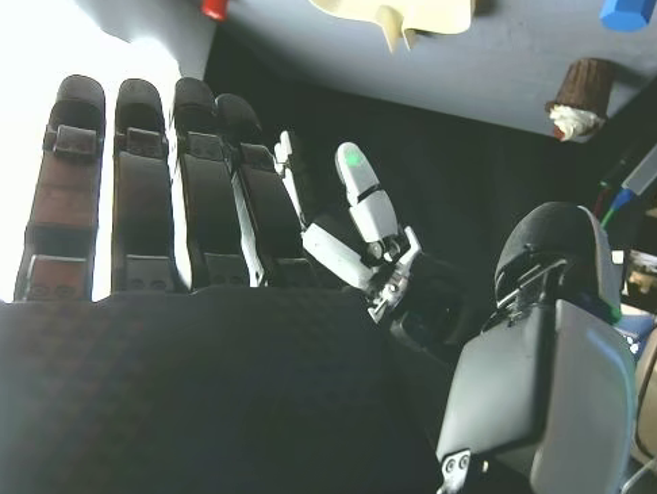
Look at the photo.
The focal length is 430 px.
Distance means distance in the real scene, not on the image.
1. Any idea how far the point at x=615, y=45 is from the point at x=507, y=184?
33.2 cm
2. i need the depth for the point at x=440, y=68
60.5 cm
3. please estimate depth for the point at x=289, y=49
68.6 cm
4. Work out which of the point at x=621, y=11 and the point at x=119, y=61 is closer to the camera.
The point at x=621, y=11
5. When you look at this picture and think about how far things are from the camera, which would you say is nearer, the point at x=615, y=45 or the point at x=507, y=184?
The point at x=615, y=45
6. What's the depth to the point at x=414, y=18?
47.7 cm
